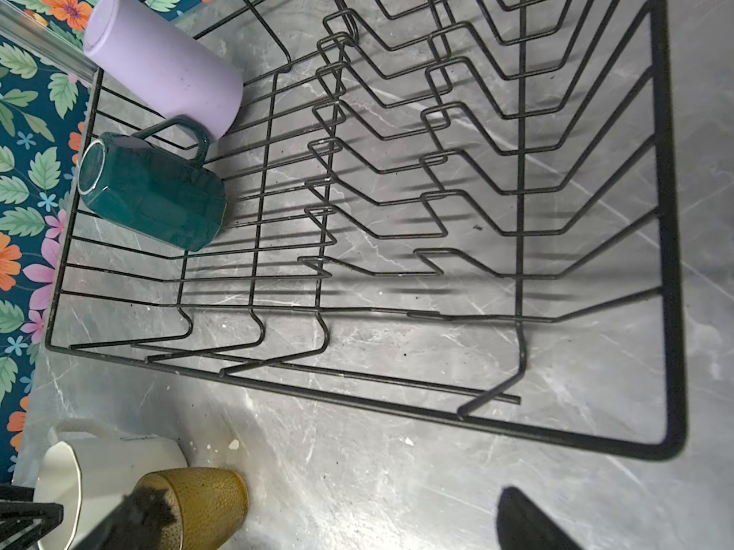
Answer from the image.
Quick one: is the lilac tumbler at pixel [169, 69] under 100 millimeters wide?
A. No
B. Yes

B

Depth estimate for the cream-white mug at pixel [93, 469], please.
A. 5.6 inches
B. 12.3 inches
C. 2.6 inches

B

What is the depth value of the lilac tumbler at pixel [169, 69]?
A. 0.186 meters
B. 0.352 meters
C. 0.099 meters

B

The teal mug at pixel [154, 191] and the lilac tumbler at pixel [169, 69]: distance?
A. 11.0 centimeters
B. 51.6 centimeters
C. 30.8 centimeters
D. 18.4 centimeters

A

